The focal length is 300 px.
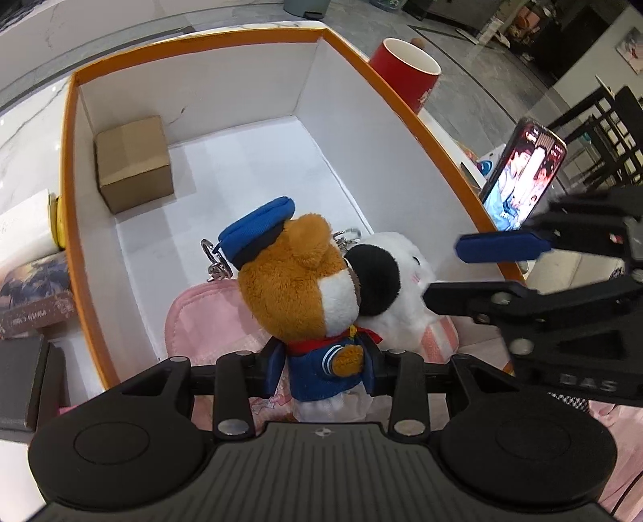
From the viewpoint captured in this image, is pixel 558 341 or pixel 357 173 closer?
pixel 558 341

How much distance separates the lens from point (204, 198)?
225 millimetres

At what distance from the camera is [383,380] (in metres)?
0.094

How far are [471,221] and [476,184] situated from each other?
22.4cm

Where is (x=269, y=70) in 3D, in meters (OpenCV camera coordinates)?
(-0.046, -0.158, 0.204)

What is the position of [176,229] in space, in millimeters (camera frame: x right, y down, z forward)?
(-115, -27, 209)

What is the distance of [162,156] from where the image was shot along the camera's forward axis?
0.180 metres

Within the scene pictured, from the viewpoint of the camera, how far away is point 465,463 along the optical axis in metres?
0.044

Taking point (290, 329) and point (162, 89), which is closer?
point (290, 329)

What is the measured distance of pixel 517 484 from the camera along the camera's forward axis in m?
0.036

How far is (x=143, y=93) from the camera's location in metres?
0.157

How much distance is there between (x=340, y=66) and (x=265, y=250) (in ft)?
0.571

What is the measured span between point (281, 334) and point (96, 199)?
0.153 meters

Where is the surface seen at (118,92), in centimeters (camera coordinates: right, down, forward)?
(-14.2, -11.7, 14.2)

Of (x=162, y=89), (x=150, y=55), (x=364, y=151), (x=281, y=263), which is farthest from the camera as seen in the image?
(x=364, y=151)

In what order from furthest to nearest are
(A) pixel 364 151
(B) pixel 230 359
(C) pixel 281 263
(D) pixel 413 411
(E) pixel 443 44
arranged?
(E) pixel 443 44 > (A) pixel 364 151 > (C) pixel 281 263 > (B) pixel 230 359 > (D) pixel 413 411

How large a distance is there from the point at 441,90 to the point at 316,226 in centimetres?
156.5

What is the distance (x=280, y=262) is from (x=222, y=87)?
0.174 m

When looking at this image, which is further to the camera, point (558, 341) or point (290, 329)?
point (290, 329)

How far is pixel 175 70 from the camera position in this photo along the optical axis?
0.157m

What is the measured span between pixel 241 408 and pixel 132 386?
3.4 centimetres

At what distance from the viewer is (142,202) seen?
200 millimetres

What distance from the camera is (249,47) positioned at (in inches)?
6.83
